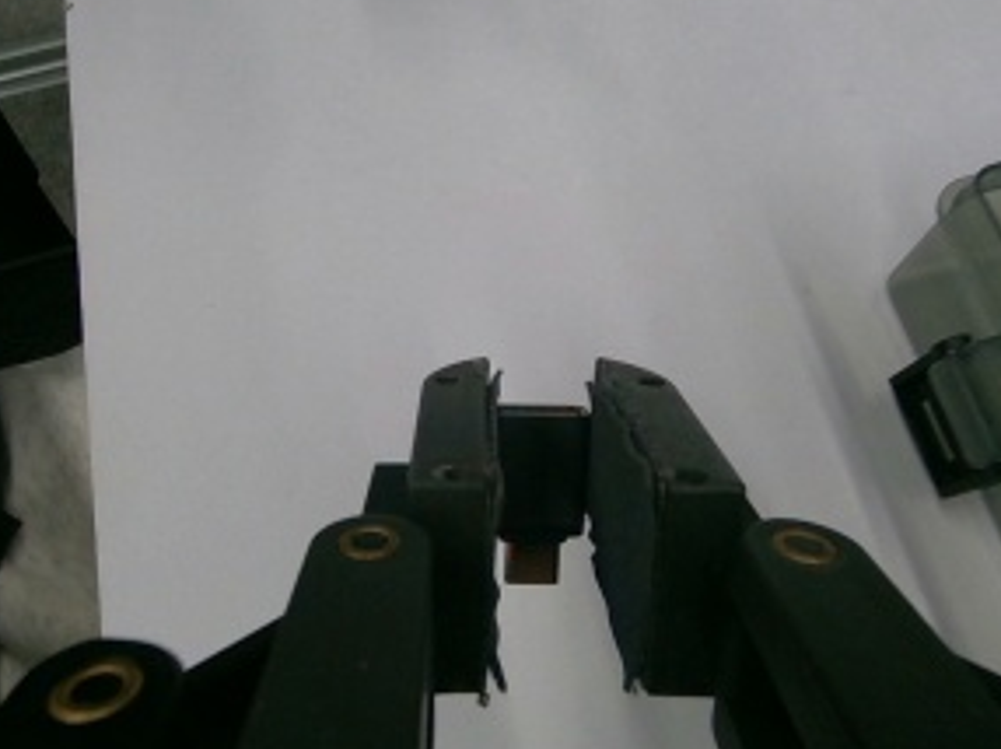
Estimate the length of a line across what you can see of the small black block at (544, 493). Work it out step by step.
Actual size ≈ 1.6 cm
Opposite edges: (544, 407), (544, 544)
Size in the image = 544 − 407 = 137 px
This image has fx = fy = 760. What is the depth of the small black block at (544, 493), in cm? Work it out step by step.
Distance from the camera = focal length × actual size / size in the image = 760 × 1.6 / 137 = 8.9 cm
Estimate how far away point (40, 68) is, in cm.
106.0
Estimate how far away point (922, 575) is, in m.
0.153
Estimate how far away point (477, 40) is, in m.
0.211
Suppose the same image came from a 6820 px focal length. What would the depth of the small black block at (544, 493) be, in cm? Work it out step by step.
Distance from the camera = focal length × actual size / size in the image = 6820 × 1.6 / 137 = 79.6 cm
